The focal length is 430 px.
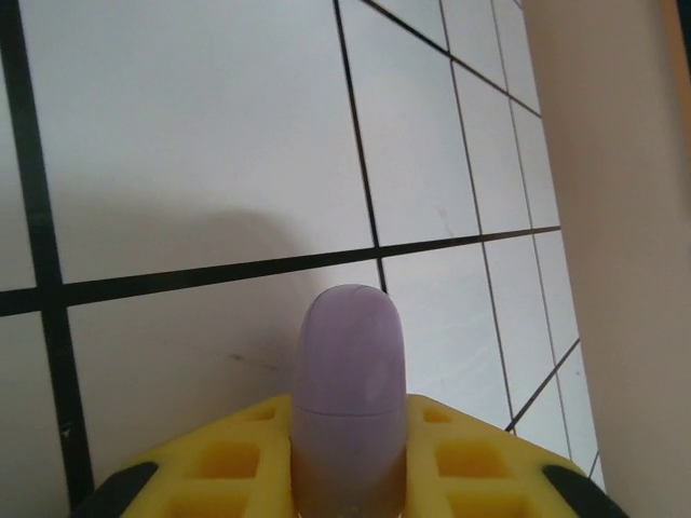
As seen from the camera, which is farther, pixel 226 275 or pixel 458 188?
pixel 458 188

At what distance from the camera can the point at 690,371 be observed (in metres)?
0.390

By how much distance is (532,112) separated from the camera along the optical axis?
0.358 metres

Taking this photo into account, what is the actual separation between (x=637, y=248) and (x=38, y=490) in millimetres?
475

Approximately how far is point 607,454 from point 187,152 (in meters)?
0.509

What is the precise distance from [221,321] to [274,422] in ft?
0.098

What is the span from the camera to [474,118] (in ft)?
0.806

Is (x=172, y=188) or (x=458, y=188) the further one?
(x=458, y=188)

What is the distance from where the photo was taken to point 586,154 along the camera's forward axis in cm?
42.2

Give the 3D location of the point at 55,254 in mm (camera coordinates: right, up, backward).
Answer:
(-50, 1, -74)

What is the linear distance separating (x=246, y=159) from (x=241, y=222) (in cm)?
1.7

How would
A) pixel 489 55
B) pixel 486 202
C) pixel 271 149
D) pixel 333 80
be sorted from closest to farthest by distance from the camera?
1. pixel 271 149
2. pixel 333 80
3. pixel 486 202
4. pixel 489 55

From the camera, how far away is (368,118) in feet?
0.518

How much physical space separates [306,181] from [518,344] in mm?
183

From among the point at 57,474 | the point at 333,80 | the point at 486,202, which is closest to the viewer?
the point at 57,474

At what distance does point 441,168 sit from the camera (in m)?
0.201

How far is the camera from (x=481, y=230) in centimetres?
22.8

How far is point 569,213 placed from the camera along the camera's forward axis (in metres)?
0.437

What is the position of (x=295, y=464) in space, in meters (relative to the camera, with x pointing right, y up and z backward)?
(-0.008, -0.033, -0.070)

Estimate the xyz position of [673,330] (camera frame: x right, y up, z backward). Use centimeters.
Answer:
(30.8, -6.5, -39.5)

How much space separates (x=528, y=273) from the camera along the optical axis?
0.285m
